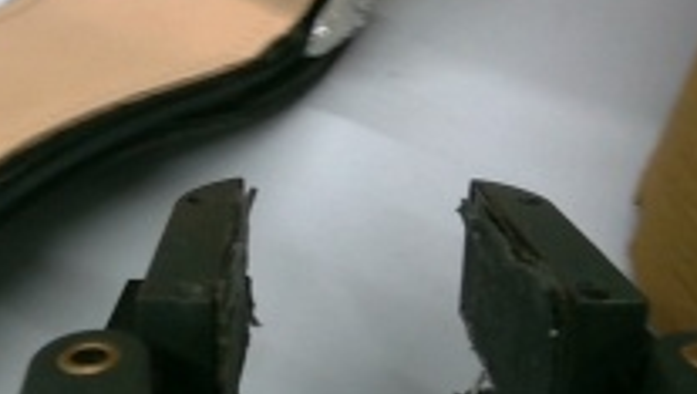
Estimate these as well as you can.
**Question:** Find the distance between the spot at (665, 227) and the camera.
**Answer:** 12.1 centimeters.

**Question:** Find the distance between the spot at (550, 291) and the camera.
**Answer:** 7.4 centimeters.

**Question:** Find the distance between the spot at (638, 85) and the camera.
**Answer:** 16.4 centimeters.

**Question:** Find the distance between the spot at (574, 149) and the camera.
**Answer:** 15.4 centimeters.

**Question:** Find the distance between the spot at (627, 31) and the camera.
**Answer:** 17.3 centimeters.

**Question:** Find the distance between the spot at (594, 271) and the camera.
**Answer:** 7.6 centimeters.

